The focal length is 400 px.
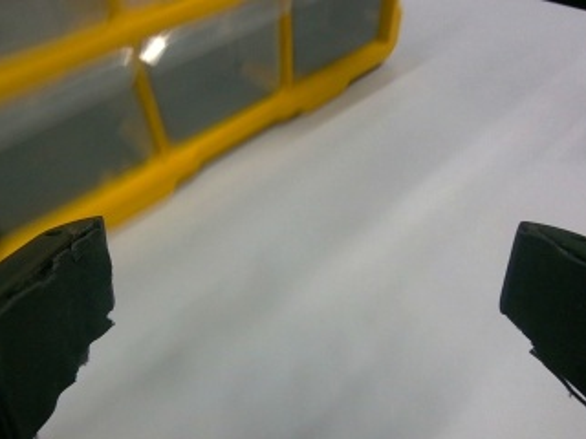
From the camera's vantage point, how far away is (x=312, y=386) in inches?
7.55

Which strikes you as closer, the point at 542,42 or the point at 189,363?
the point at 189,363

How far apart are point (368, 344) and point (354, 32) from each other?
277 millimetres

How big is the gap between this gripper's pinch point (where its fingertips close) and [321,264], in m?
0.127

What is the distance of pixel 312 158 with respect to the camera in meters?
0.303

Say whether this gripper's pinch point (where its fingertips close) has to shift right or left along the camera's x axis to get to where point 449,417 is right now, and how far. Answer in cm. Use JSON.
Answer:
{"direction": "right", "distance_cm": 6.8}

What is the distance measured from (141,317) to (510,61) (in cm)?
40.3

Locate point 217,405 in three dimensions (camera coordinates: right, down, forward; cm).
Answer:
(-3.6, 8.8, 18.5)

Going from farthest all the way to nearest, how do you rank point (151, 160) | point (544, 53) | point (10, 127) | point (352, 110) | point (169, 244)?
point (544, 53) > point (352, 110) > point (151, 160) > point (169, 244) > point (10, 127)

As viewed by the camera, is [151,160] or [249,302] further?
[151,160]

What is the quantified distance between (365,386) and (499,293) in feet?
0.312

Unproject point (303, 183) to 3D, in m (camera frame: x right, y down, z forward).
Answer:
(0.007, -0.025, 0.284)

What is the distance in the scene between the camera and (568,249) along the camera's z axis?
7.6 centimetres

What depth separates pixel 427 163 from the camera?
0.298 meters

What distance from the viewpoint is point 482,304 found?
0.222 meters

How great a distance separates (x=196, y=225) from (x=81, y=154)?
8.3cm

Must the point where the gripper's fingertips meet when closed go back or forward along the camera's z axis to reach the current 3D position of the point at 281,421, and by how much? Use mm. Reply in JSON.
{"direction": "forward", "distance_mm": 68}

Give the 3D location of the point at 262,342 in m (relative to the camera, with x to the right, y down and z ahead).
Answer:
(-0.016, 0.064, 0.206)

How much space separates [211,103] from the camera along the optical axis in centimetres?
29.0

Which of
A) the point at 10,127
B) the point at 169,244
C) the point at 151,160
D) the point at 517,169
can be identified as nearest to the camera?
the point at 10,127

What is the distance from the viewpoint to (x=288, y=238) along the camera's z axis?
252mm

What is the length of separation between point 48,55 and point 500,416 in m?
0.281

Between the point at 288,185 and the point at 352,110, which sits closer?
the point at 288,185

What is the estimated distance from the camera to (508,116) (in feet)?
1.105

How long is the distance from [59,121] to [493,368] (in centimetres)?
26.6

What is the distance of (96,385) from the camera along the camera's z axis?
19.0 cm

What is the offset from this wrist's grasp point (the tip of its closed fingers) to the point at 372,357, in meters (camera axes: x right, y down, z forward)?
(0.037, 0.062, 0.088)
